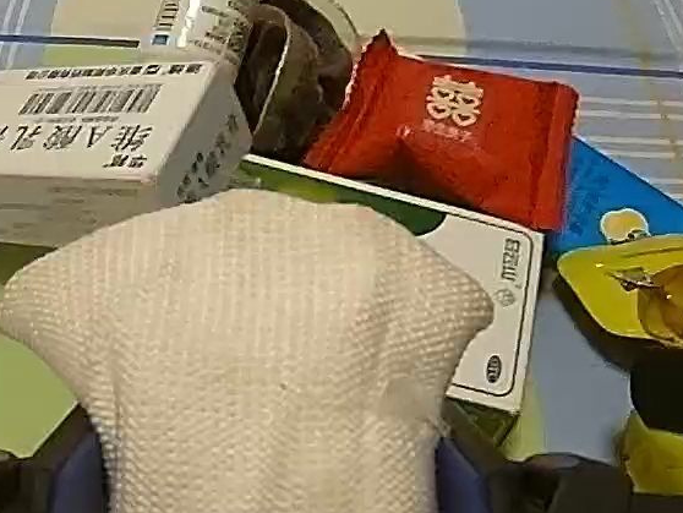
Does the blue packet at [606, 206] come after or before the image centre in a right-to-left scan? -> before
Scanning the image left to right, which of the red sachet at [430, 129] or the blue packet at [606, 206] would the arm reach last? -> the blue packet
